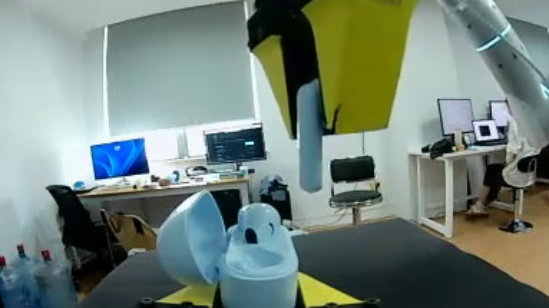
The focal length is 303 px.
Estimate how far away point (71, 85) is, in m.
2.613
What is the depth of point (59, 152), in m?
2.376
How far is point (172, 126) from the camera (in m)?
2.846
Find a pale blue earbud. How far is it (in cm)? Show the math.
Pixel: (311, 139)
Opposite edges: (309, 80), (309, 192)
Size in the image = 192 - 80 = 112 px
Actual size: about 3.2 cm
Depth = focal length * actual size / size in the image = 303 * 3.2 / 112 = 8.7 cm
